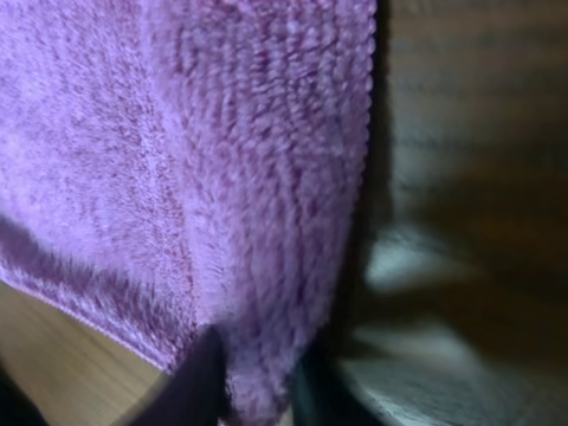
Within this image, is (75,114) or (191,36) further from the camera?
(75,114)

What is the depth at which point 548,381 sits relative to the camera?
67 mm

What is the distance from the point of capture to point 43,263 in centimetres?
15.5

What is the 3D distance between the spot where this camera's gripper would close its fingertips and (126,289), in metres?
0.05

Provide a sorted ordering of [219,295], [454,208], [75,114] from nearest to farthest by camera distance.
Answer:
[454,208]
[219,295]
[75,114]

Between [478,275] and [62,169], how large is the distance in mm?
128

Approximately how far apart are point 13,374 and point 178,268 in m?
0.29

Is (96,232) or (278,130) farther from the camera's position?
(96,232)

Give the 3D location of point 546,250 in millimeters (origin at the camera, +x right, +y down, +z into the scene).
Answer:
(39, 6, 61)

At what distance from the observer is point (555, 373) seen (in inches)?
2.60

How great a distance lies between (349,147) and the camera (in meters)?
0.07

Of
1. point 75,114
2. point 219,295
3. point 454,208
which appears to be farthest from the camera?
point 75,114

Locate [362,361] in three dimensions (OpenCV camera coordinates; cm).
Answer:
(1.7, 3.3, 8.7)

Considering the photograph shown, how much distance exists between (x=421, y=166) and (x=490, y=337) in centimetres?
3.2

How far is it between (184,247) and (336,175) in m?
0.05

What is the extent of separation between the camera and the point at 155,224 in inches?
4.17

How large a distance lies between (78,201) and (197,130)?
69 mm

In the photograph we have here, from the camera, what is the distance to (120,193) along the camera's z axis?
0.11 metres

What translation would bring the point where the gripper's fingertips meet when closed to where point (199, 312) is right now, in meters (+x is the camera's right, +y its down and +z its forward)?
(-0.015, -0.007, 0.009)

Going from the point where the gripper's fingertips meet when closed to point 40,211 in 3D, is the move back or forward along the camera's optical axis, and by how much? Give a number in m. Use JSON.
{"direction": "forward", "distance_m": 0.052}

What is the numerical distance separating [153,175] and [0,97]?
0.291 feet

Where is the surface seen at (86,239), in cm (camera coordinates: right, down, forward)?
(-7.0, 1.0, 13.1)

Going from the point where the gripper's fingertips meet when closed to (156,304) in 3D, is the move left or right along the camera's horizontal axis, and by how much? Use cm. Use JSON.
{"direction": "left", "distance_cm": 3.1}

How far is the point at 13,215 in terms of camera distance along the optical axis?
166mm

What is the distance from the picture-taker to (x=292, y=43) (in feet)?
0.22

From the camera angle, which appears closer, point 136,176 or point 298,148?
point 298,148

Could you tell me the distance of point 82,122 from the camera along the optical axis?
0.11m
